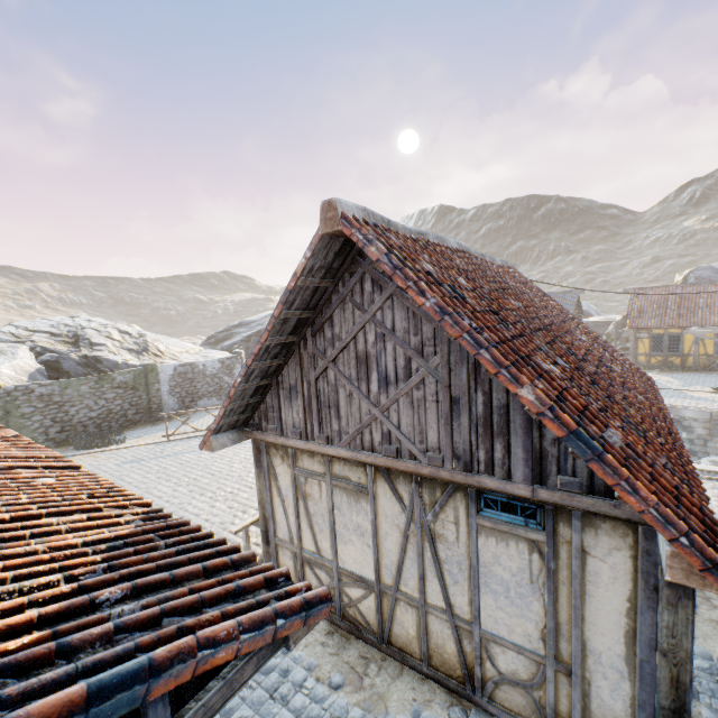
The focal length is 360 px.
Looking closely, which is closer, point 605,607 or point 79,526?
point 79,526

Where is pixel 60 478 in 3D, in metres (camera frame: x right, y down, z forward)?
(-3.45, 1.38, 4.14)

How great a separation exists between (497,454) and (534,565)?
1.34 m

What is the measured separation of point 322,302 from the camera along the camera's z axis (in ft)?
15.5

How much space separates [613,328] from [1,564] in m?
42.9

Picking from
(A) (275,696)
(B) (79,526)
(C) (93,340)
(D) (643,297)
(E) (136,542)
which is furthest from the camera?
(D) (643,297)

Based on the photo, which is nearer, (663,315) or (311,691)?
(311,691)

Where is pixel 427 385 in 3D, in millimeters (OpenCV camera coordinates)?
(776, 296, 4035)

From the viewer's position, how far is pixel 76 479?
4266mm

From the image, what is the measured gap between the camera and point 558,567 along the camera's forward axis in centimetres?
372

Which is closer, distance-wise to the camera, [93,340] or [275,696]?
[275,696]

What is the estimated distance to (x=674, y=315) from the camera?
2455cm

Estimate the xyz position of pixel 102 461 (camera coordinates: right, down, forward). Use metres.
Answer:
(-10.03, 4.02, 14.05)

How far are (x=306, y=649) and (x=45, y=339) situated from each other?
2706 centimetres

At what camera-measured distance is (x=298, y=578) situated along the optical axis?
20.2ft

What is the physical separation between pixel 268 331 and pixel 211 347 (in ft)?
132

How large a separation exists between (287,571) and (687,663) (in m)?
3.65

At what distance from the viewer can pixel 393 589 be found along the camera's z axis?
16.4ft

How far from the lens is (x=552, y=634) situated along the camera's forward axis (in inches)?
150

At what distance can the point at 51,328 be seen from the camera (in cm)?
2544

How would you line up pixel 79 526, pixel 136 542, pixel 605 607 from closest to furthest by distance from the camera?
pixel 136 542 < pixel 79 526 < pixel 605 607

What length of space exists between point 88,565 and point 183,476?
36.1ft

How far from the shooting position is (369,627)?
535 centimetres
